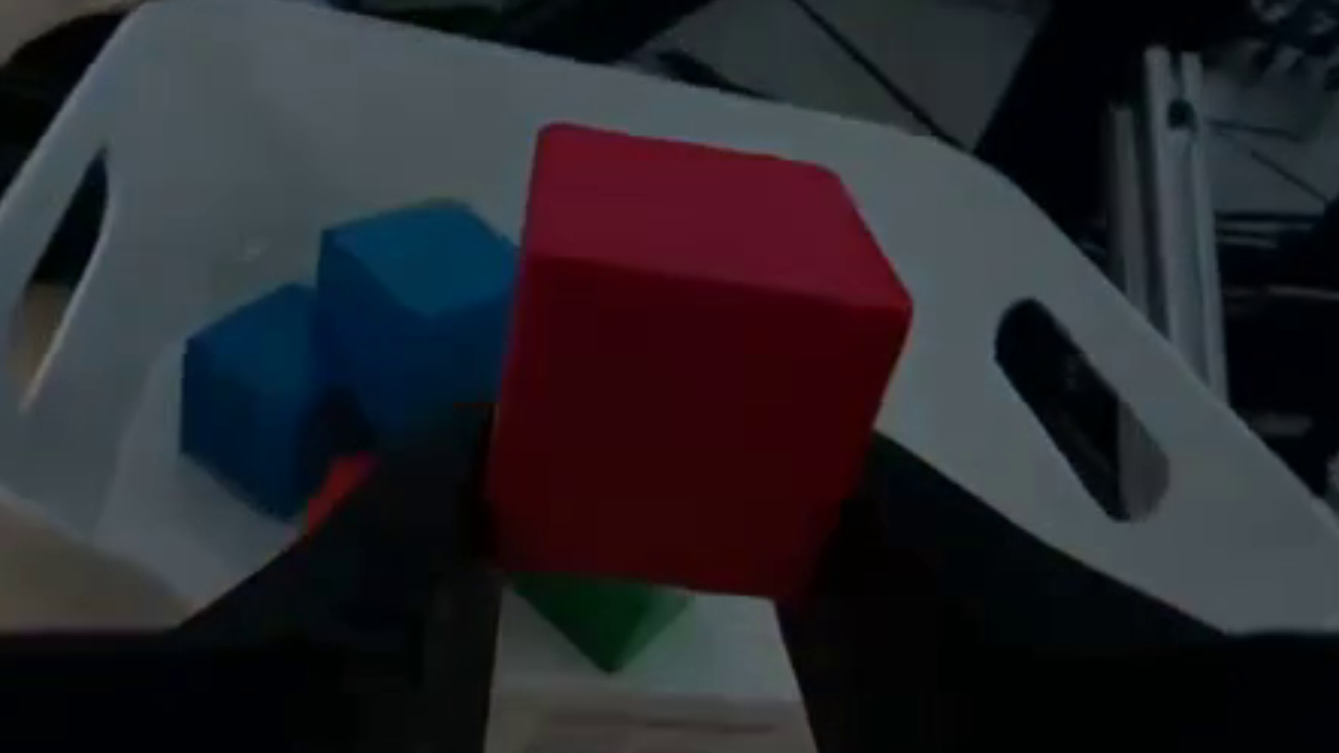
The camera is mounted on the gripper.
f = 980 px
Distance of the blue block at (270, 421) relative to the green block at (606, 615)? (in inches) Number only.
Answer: 2.9
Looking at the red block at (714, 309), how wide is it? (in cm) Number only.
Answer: 2.9
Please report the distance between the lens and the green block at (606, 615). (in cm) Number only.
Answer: 18.3
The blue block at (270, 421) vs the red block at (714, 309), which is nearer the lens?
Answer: red block
